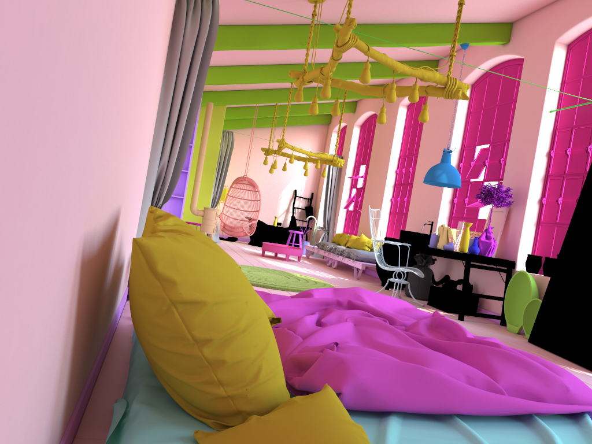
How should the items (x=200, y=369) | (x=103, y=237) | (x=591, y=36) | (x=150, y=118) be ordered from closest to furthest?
(x=200, y=369) < (x=103, y=237) < (x=150, y=118) < (x=591, y=36)

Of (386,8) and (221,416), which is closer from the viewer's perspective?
(221,416)

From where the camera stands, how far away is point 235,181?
11104 millimetres

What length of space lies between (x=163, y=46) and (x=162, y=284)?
9.04 feet

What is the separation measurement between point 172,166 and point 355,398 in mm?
3217

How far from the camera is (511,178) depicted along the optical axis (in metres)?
6.73

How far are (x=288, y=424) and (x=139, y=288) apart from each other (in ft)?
1.79

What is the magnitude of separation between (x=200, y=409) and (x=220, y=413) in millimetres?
80

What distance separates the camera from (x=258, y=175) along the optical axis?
1483 cm

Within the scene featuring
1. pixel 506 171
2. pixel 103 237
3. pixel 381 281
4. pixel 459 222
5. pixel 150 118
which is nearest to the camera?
pixel 103 237

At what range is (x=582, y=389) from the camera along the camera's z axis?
2303mm

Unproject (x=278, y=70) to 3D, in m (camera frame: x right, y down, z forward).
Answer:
(-0.28, -2.61, 8.50)

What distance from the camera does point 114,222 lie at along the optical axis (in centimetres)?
209

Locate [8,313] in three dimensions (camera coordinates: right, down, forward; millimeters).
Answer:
(-402, 119, 718)

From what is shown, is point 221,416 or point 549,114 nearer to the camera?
point 221,416

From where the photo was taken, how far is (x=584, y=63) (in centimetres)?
611

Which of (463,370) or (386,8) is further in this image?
(386,8)

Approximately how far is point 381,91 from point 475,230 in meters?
3.22

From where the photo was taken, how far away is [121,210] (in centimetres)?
233

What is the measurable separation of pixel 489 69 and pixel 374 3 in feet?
9.48

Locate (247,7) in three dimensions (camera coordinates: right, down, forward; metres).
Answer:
(-0.54, -2.47, 5.73)

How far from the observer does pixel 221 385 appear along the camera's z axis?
59.3 inches

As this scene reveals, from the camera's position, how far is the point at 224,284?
1.56 m
